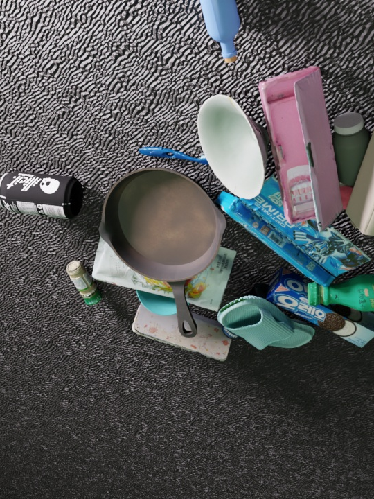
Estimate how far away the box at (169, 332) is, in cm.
141.6
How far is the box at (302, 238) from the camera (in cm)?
110.9
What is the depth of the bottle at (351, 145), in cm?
99.0
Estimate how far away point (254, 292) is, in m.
1.297
